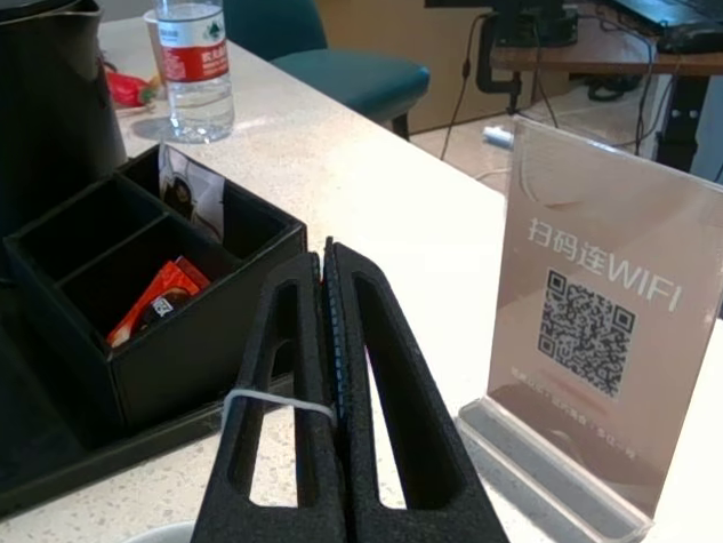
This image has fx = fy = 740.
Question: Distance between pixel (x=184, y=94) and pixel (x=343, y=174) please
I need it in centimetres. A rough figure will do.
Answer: The real-world distance between pixel (x=184, y=94) and pixel (x=343, y=174) is approximately 19 centimeters.

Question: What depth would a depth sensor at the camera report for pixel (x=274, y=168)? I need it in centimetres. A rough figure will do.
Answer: Relative to the camera, pixel (x=274, y=168) sits at a depth of 68 centimeters.

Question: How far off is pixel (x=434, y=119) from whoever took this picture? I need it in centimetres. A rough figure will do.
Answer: Pixel (x=434, y=119) has a depth from the camera of 289 centimeters.

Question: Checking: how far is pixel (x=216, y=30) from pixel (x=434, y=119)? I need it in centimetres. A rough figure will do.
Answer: The distance of pixel (x=216, y=30) from pixel (x=434, y=119) is about 225 centimeters.

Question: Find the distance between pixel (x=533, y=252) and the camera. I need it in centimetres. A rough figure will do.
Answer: The scene depth at pixel (x=533, y=252) is 34 centimeters.

